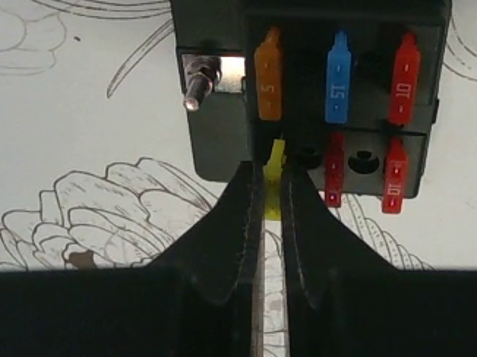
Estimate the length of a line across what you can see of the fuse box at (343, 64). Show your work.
Physical size ≈ 6.8 cm
Endpoints: (177, 57), (439, 69)
Size in pixels = √((439 - 177)² + (69 - 57)²) = 262 px
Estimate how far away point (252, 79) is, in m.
0.138
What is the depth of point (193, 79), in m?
0.154
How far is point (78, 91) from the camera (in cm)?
17.9
